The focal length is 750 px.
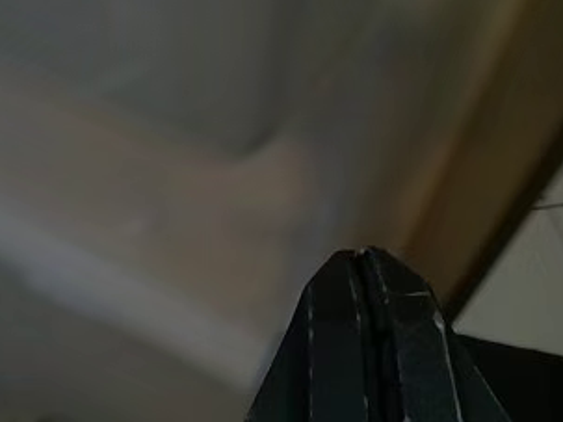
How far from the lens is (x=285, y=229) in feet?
1.005

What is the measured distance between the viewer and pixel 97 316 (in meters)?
0.472

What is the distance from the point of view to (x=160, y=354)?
18.19 inches

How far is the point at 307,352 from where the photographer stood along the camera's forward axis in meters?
0.086

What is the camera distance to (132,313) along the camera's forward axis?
47.2 centimetres

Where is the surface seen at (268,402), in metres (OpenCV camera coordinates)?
(-0.001, 0.021, 0.083)

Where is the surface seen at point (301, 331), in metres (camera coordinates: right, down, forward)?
(0.002, 0.015, 0.090)

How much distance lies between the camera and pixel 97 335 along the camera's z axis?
18.40 inches

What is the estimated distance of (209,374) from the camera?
45.7 centimetres

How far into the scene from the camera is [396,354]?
8.1 centimetres

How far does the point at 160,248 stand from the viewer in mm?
422
